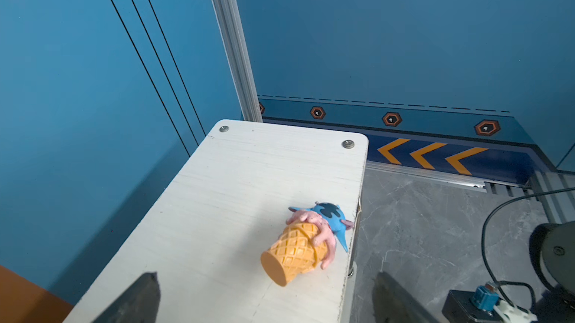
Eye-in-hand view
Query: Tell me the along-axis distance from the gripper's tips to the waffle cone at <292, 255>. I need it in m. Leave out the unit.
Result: 0.04
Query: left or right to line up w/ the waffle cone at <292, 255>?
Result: right
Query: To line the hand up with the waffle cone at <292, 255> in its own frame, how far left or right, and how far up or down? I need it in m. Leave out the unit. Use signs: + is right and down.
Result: +0.02, +0.04
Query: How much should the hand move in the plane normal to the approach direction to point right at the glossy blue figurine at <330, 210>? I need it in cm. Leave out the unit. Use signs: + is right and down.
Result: +5, +4
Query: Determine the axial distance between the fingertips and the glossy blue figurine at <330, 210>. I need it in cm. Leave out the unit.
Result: 8
